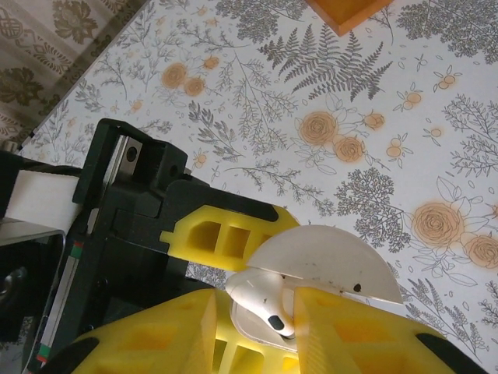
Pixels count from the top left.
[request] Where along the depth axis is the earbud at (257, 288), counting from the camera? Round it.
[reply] 9 centimeters
